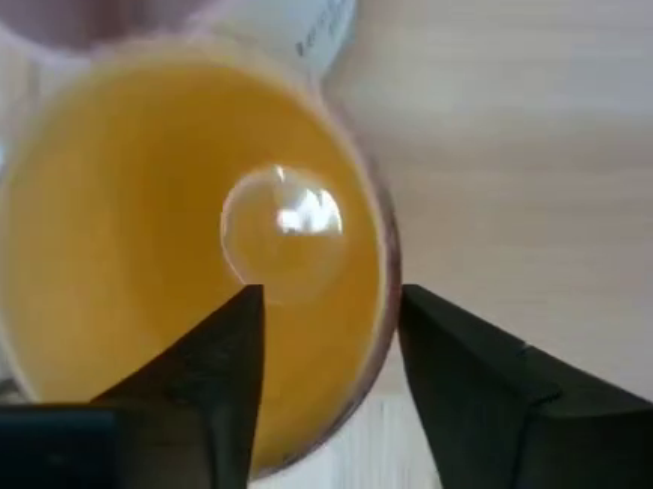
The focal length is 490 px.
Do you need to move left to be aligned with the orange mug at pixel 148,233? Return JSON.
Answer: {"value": true}
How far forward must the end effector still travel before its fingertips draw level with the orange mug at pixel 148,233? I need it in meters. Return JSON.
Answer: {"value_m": 0.018}
